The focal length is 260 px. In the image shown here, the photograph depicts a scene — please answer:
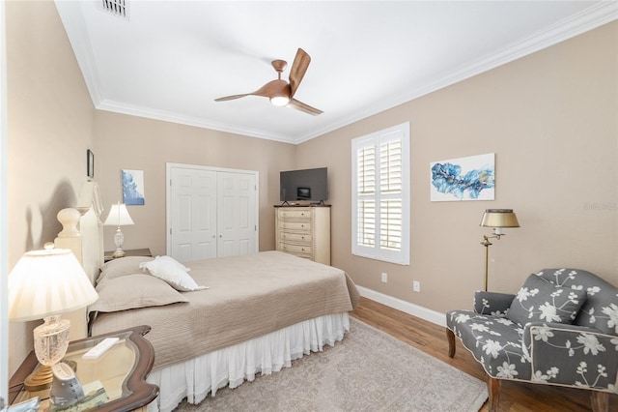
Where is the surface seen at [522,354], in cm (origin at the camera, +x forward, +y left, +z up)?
(166, -137, -95)

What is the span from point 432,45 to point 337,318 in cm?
271

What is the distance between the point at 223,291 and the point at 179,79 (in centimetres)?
237

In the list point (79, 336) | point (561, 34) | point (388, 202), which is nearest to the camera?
point (79, 336)

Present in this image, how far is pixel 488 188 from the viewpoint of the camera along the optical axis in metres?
2.55

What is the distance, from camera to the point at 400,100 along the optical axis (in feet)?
10.9

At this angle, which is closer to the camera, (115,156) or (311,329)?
(311,329)

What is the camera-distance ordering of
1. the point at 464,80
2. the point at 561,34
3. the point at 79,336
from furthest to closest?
the point at 464,80 → the point at 561,34 → the point at 79,336

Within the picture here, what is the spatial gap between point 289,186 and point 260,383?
3.27 meters

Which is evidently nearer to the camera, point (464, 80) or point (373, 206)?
point (464, 80)

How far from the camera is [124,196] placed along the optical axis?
3.64 meters

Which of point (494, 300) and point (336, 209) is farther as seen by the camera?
point (336, 209)

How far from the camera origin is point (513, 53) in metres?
2.36

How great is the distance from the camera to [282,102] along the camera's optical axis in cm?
248

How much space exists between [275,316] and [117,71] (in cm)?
294

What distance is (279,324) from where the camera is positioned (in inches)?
84.9

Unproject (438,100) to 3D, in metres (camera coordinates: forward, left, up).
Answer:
(2.97, -1.49, 1.21)

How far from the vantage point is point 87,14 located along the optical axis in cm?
192

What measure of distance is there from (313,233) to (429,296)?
1889mm

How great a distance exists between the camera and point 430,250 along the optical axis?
10.0ft

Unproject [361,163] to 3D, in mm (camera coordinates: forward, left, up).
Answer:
(3910, -793, 633)

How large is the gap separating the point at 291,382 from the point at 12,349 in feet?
5.44

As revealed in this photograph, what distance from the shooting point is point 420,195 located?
315 centimetres
